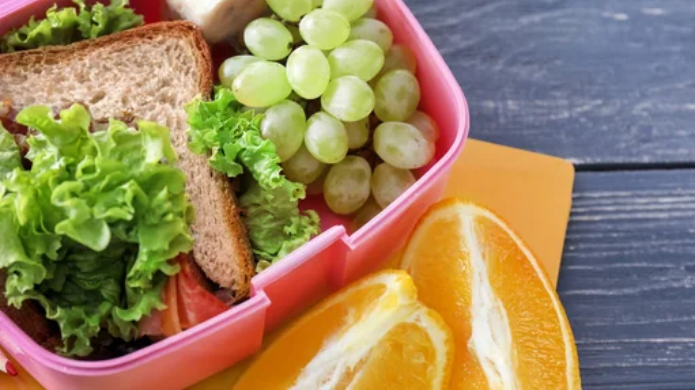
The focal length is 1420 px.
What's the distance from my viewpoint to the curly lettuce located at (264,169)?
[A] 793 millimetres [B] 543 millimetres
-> [B] 543 millimetres
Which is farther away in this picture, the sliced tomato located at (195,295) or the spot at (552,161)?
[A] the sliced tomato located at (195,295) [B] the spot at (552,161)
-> [B] the spot at (552,161)
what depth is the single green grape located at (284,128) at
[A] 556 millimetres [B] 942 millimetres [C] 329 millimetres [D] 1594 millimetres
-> [A] 556 millimetres
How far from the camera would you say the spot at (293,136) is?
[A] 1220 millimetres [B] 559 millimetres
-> [B] 559 millimetres
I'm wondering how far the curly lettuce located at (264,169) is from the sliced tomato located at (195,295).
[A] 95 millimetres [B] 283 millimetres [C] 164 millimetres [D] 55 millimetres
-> [D] 55 millimetres
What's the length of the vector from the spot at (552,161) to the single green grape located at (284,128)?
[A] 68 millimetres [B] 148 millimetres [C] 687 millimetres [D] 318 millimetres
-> [B] 148 millimetres
